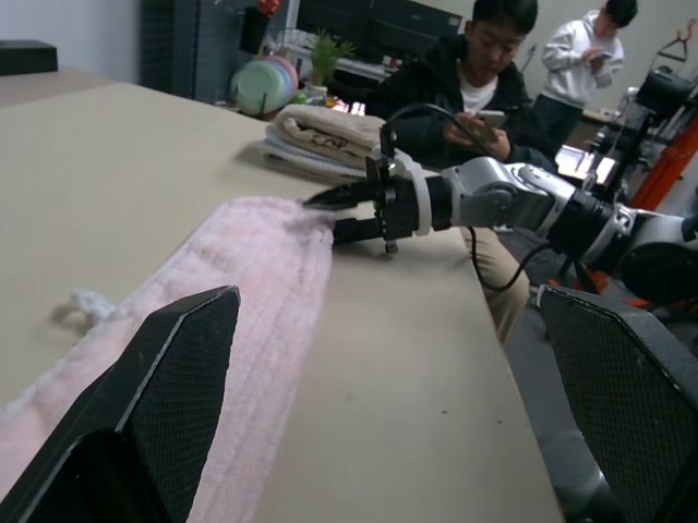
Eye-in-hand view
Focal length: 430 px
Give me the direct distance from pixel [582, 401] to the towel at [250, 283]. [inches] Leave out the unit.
10.6

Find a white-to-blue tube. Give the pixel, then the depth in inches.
white-to-blue tube not found

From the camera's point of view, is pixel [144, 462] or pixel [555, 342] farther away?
pixel [555, 342]

